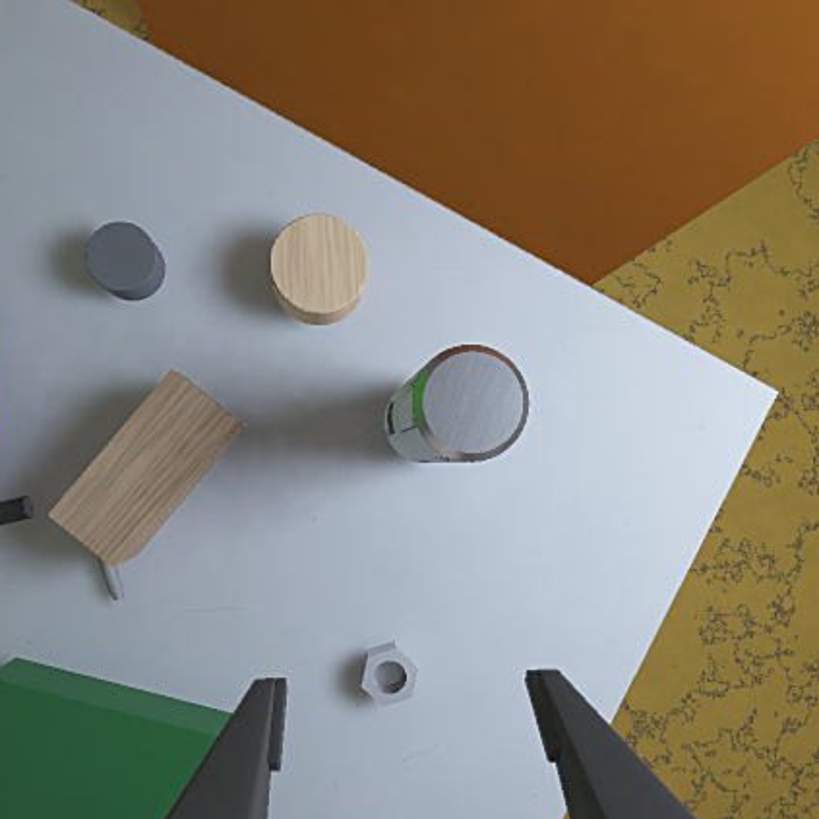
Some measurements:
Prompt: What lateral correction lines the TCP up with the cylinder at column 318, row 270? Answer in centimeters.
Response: Estimate: 2.8 cm left.

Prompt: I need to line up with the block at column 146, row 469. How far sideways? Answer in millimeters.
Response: Probably 124 mm left.

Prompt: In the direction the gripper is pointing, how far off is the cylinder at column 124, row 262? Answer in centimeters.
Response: Looks like 29.6 cm.

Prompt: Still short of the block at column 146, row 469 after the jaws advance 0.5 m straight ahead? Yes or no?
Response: no

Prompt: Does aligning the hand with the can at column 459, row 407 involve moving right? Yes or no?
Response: yes

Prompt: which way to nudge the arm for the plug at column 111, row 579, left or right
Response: The answer is left.

